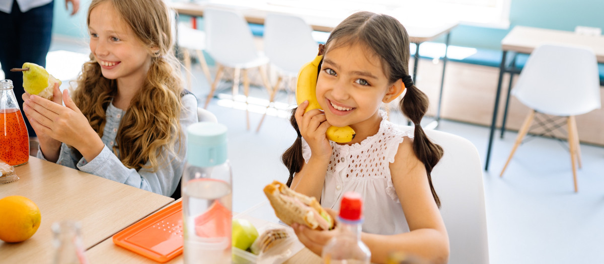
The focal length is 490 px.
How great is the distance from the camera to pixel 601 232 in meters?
2.34

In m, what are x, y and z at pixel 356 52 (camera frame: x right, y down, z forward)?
(0.12, -0.18, 1.09)

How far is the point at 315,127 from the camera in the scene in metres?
1.18

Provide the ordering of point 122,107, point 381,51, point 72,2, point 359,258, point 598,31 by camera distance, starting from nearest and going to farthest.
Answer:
point 359,258 < point 381,51 < point 122,107 < point 72,2 < point 598,31

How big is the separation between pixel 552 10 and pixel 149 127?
11.3ft

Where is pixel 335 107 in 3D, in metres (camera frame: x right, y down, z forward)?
(0.08, -0.06, 1.13)

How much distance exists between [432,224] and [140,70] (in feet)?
3.27

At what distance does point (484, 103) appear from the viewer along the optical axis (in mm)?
3695

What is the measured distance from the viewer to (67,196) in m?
1.04

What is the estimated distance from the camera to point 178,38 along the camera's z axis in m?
3.47

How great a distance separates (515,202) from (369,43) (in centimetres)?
191

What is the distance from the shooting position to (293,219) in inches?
29.9

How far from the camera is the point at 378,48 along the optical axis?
1084 mm

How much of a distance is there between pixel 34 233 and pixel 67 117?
0.33m

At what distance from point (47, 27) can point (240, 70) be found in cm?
217

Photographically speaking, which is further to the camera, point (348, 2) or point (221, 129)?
point (348, 2)

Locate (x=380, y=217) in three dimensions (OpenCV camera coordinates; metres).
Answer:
(0.20, 0.21, 1.21)

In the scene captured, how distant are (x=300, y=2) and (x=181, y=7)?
1440 mm

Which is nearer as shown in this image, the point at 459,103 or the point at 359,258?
the point at 359,258

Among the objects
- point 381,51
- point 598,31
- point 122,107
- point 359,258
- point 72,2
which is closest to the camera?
point 359,258

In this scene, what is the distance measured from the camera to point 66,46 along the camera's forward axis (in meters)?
5.67

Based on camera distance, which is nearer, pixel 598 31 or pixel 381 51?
pixel 381 51

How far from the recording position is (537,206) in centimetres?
257
